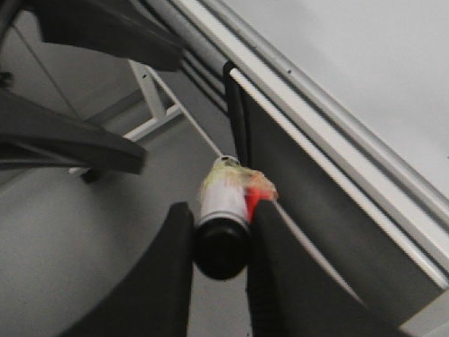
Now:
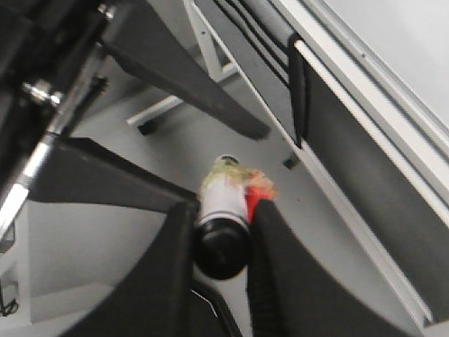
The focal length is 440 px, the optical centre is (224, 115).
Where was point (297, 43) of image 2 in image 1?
[232, 72]
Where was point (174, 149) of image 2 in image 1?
[121, 197]
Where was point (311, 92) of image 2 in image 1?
[250, 120]
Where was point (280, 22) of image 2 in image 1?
[214, 52]
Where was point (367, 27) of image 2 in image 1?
[289, 44]
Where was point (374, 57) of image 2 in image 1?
[298, 71]
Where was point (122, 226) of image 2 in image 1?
[67, 284]
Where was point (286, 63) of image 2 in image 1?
[223, 92]
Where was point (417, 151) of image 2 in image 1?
[347, 158]
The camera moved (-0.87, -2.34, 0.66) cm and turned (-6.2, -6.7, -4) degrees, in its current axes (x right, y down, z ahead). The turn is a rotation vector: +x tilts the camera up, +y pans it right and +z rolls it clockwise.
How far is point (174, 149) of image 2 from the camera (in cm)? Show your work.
In image 1: (121, 197)
Lens distortion: small
Without the rotation = (121, 197) rotated by (6.2, 6.7, 4) degrees = (171, 142)
Shift in y = 142 - 149 = -7 px, too small to triangulate
Depth by eye ≈ 131.9 cm
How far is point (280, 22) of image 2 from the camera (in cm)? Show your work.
In image 1: (214, 52)
Lens distortion: small
Without the rotation = (214, 52) rotated by (6.2, 6.7, 4) degrees = (272, 3)
Shift in y = 3 - 22 = -19 px
Pixels from centre = 3 - 115 = -112 px
Depth = (focal length × move down - pixels from centre × move ahead) / shift = (440 × (-2.34) - (-112) × 0.66) / (-19) = (-1029.6 - (-73.92)) / (-19) = -955.68 / (-19) = 50.3 cm
